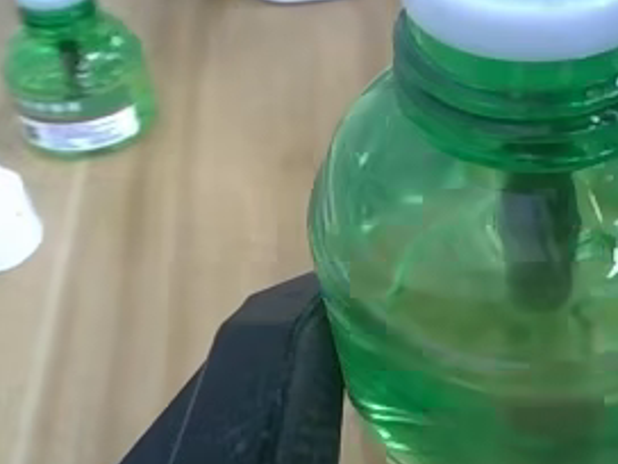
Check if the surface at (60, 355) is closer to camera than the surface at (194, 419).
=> nope
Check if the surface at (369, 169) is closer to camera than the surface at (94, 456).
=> yep
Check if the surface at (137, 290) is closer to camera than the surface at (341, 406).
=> nope
